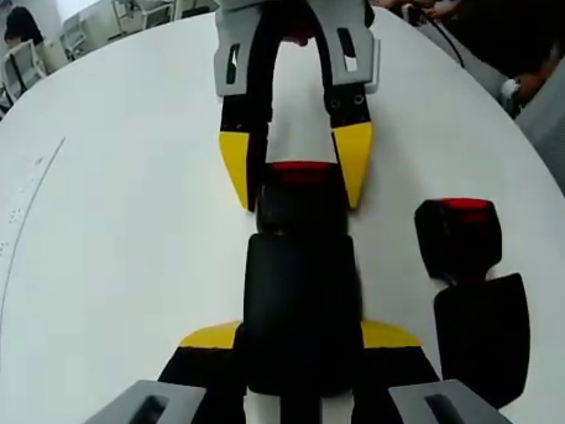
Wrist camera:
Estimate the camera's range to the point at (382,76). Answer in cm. roughly 25.2 cm
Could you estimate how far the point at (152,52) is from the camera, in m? roughly 0.355 m
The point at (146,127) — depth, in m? roughly 0.227 m
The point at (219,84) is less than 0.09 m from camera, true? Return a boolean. false
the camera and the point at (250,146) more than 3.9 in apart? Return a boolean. true
